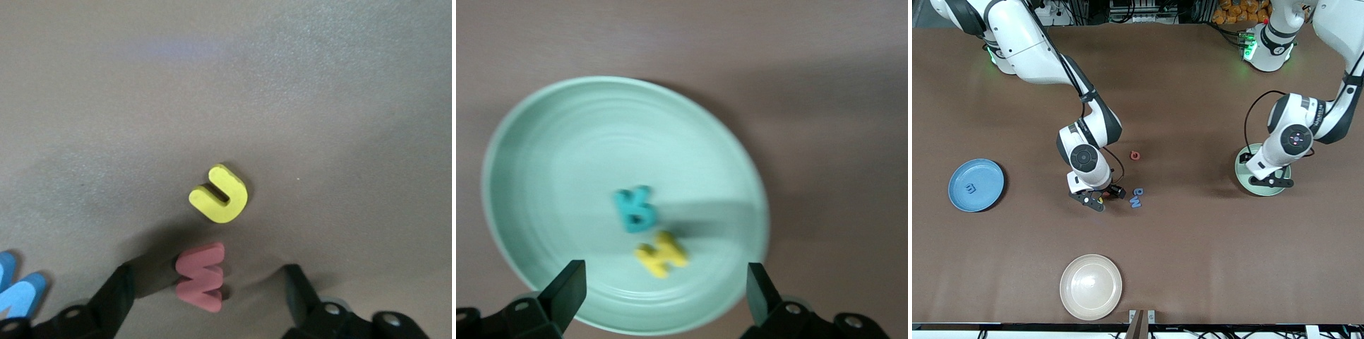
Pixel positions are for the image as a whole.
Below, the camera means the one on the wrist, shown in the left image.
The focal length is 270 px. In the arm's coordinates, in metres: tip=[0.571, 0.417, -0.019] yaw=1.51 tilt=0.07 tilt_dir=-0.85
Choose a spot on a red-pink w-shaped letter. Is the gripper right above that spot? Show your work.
Red-pink w-shaped letter: at (201, 277)
Spot straight below the gripper: (209, 270)
Gap right in the picture ≈ -0.001 m
Gap up in the picture ≈ 0.008 m, ignoring height (the point only appears below the landing spot because of the viewpoint)
Picture right, in the arm's axes = (cos(yaw), sin(yaw)) = (cos(1.51), sin(1.51)) = (0.061, 0.998)
Picture up, in the arm's axes = (-sin(yaw), cos(yaw)) = (-0.998, 0.061)
Move = gap right · picture right + gap up · picture up = -0.001 · (0.061, 0.998) + 0.008 · (-0.998, 0.061) = (-0.008, -0.001) m
Target = tip + move = (0.571, 0.417) + (-0.008, -0.001) = (0.563, 0.416) m
Distance to move = √((-0.008)² + (-0.001)²) = 0.008 m
Lined up (within 0.02 m)? 0.008 < 0.02, so yes
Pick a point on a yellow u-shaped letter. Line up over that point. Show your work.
Yellow u-shaped letter: at (235, 200)
Spot straight below the gripper: (209, 270)
Gap right in the picture ≈ 0.016 m
Gap up in the picture ≈ 0.050 m
Picture right, in the arm's axes = (cos(yaw), sin(yaw)) = (cos(1.51), sin(1.51)) = (0.061, 0.998)
Picture up, in the arm's axes = (-sin(yaw), cos(yaw)) = (-0.998, 0.061)
Move = gap right · picture right + gap up · picture up = 0.016 · (0.061, 0.998) + 0.050 · (-0.998, 0.061) = (-0.049, 0.019) m
Target = tip + move = (0.571, 0.417) + (-0.049, 0.019) = (0.522, 0.436) m
Distance to move = √((-0.049)² + 0.019²) = 0.053 m
Lined up already (within 0.02 m)? 0.053 ≥ 0.02, so no
